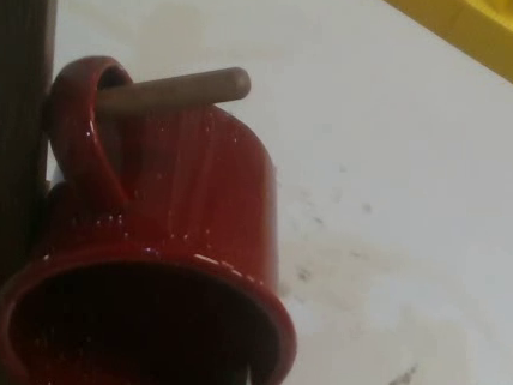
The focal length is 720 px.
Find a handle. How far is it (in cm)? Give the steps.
Position in the image: (73, 128)
Edge pixels: (86, 196), (90, 57)
Size in the image = sqrt((90 - 86)**2 + (196 - 57)**2) = 139 px
True size ~ 4.4 cm
Distance from the camera = focal length * true size / size in the image = 720 * 4.4 / 139 = 22.8 cm
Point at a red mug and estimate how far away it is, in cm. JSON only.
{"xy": [143, 296], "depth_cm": 30.2}
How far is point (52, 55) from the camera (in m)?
0.208
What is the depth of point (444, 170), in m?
0.497
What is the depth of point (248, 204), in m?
0.248
